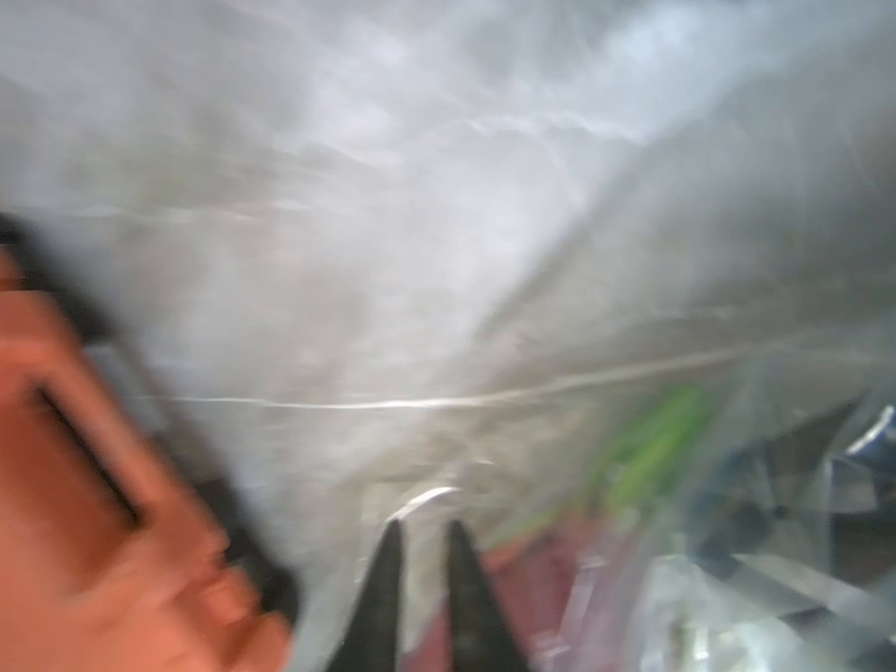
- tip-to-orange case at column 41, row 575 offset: left: 0.169 meters, down: 0.077 meters and forward: 0.041 meters
